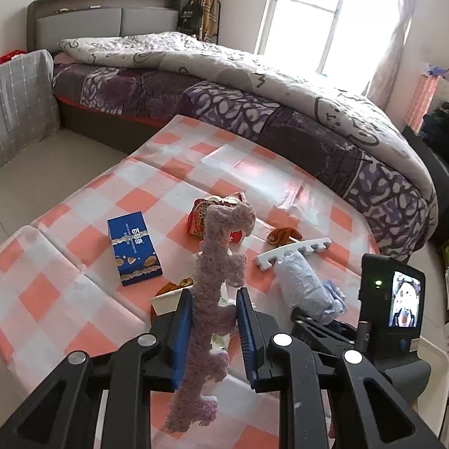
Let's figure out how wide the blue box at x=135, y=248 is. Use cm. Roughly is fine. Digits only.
6
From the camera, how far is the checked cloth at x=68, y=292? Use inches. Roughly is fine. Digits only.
10
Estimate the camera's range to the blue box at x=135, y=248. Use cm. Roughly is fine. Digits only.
30
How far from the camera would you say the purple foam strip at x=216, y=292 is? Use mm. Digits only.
114
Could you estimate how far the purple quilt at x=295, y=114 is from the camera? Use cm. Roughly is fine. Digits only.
55
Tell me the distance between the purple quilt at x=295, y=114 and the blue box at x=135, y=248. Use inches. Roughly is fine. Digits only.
22
